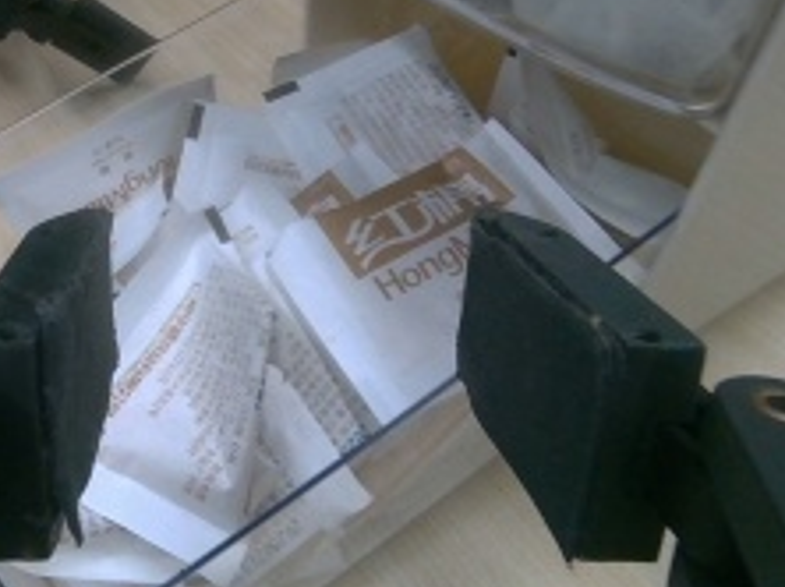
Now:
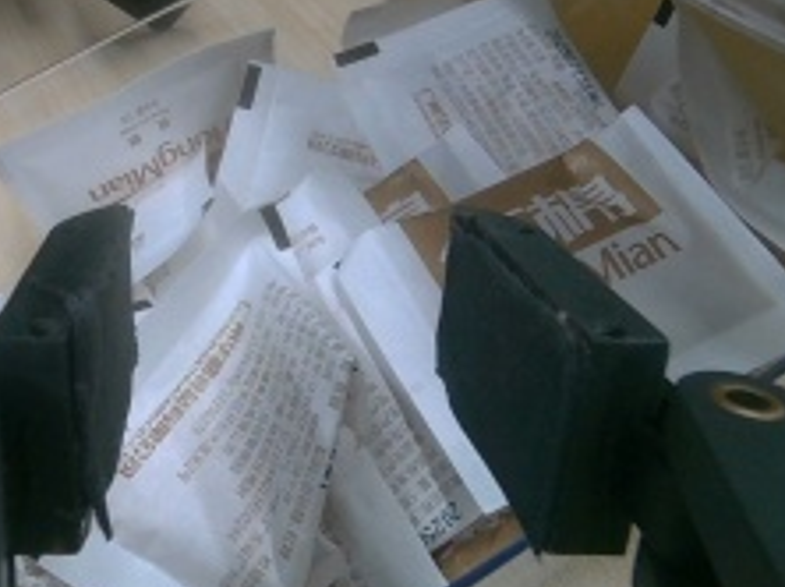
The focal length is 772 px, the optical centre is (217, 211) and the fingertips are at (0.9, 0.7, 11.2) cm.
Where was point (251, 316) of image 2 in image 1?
[201, 292]
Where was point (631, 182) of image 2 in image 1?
[492, 176]
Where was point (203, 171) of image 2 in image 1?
[161, 192]
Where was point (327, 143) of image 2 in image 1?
[260, 163]
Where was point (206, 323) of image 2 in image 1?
[167, 301]
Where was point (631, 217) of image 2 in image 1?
[491, 202]
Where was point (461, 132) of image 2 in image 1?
[364, 147]
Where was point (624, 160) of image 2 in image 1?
[487, 161]
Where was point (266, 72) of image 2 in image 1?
[209, 109]
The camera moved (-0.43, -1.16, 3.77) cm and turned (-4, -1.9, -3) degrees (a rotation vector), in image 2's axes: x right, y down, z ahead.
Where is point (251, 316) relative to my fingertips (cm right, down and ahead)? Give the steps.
In image 1: (201, 292)
Lens distortion: small
Corrected for the turn = (201, 292) rotated by (4, 1.9, 3) degrees = (224, 238)
Shift in y = 238 - 316 = -78 px
Pixels from centre = 238 - 211 = 27 px
Depth = (focal length · move down - pixels from centre · move ahead) / shift = (772 · (-1.16) - 27 · 3.77) / (-78) = (-895.52 - 101.79) / (-78) = -997.31 / (-78) = 12.8 cm
Right of the camera = (x - centre x) · depth / focal length = (251 - 217) · 12.8 / 772 = 0.6 cm
Down from the camera = (y - centre y) · depth / focal length = (316 - 211) · 12.8 / 772 = 1.7 cm
From the fingertips = (right, down, depth) - fingertips = (0.6, 1.7, 12.8) - (0.9, 0.7, 11.2) = (-0.3, 1.0, 1.6) cm
Between the fingers? maybe
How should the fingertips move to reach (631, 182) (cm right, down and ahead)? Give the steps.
In image 1: (492, 176)
Lens distortion: small
Corrected for the turn = (492, 176) rotated by (4, 1.9, 3) degrees = (526, 136)
Shift in x = 526 - 631 = -105 px
Pixels from centre = 526 - 217 = 309 px
Depth = (focal length · move right - pixels from centre · move ahead) / shift = (772 · (-0.43) - 309 · 3.77) / (-105) = (-331.96 - 1164.93) / (-105) = -1496.89 / (-105) = 14.3 cm
Right of the camera = (x - centre x) · depth / focal length = (631 - 217) · 14.3 / 772 = 7.7 cm
Down from the camera = (y - centre y) · depth / focal length = (182 - 211) · 14.3 / 772 = -0.5 cm
From the fingertips = (right, down, depth) - fingertips = (7.7, -0.5, 14.3) - (0.9, 0.7, 11.2) = (6.8, -1.2, 3.1) cm
Between the fingers? no
